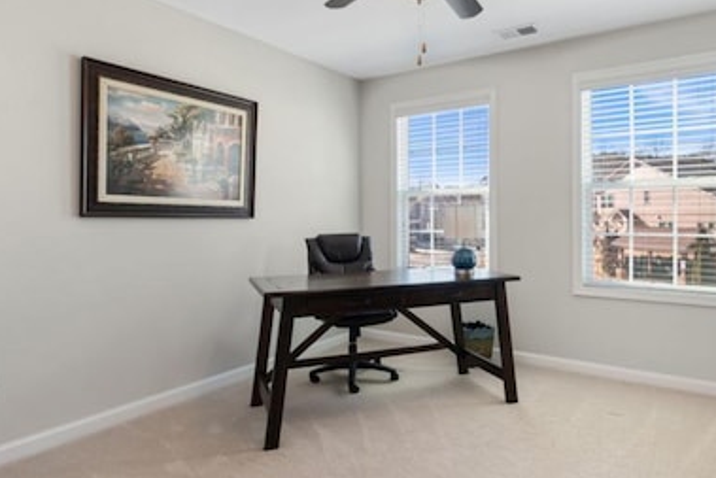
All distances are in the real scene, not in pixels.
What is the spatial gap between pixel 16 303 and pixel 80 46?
1346 millimetres

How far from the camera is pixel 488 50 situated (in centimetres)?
369

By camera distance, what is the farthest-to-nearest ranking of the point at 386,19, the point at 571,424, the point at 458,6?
the point at 386,19
the point at 571,424
the point at 458,6

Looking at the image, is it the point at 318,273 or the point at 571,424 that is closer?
the point at 571,424

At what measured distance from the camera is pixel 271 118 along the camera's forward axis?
12.2ft

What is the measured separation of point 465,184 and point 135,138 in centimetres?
251

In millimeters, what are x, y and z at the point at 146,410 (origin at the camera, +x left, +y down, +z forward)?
(1223, 995, 2974)

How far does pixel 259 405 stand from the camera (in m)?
3.05

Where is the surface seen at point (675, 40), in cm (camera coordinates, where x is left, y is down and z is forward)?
(-209, -130, 303)

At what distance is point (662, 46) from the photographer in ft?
10.1

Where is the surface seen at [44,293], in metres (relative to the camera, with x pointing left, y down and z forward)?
(1.56, 0.27, 2.55)

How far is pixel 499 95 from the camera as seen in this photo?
378 cm

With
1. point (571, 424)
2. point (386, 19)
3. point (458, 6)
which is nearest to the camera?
point (458, 6)

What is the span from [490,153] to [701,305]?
1.78 meters

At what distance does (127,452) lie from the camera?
98.1 inches

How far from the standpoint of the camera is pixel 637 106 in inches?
127

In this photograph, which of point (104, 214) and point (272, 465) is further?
point (104, 214)

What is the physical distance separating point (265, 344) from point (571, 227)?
7.53 ft

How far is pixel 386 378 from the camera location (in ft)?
11.5

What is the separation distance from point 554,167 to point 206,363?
282 cm

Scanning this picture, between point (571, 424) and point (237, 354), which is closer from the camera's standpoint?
point (571, 424)

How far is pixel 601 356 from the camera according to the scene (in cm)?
342

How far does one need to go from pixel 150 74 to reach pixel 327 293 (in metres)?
1.67
